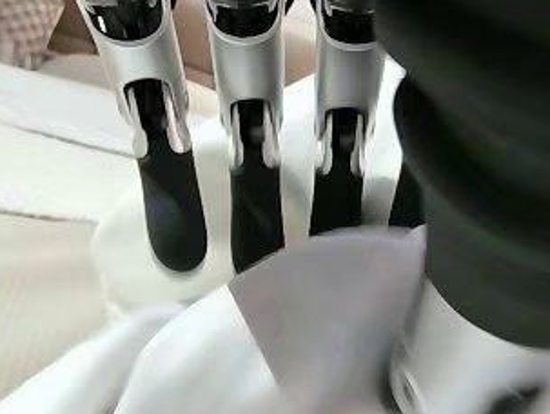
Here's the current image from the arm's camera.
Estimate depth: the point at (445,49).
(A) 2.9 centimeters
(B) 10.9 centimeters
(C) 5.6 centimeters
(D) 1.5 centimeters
(C) 5.6 centimeters
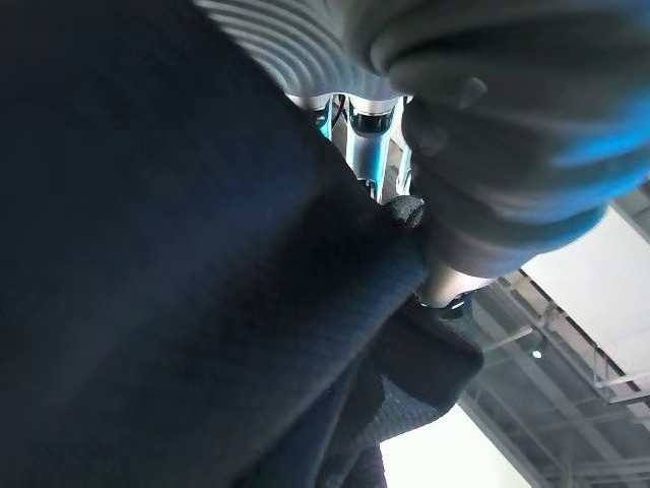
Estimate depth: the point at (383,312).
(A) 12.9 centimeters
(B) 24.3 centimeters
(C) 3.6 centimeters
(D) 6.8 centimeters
(D) 6.8 centimeters
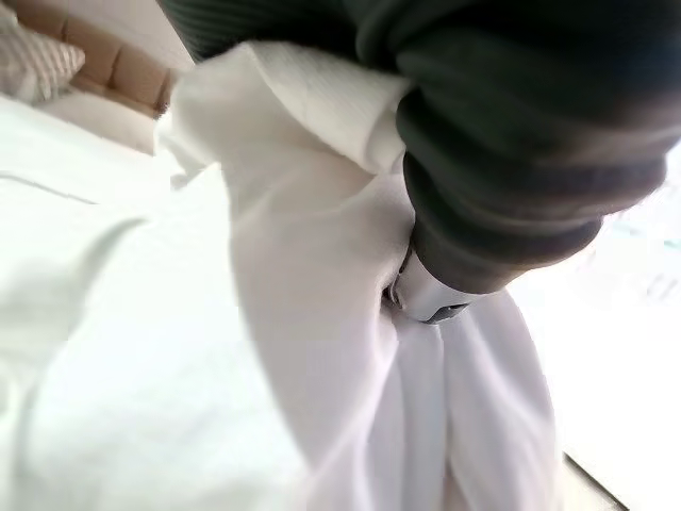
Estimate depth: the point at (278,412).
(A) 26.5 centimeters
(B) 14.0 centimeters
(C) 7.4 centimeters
(C) 7.4 centimeters
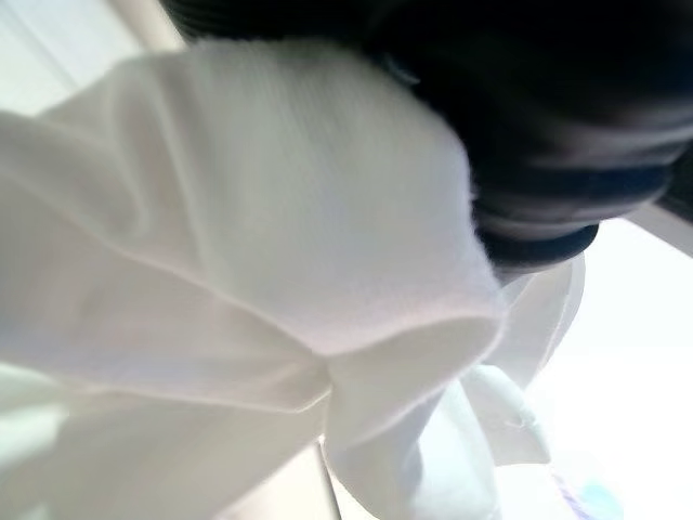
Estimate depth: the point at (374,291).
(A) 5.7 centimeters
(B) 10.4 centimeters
(A) 5.7 centimeters
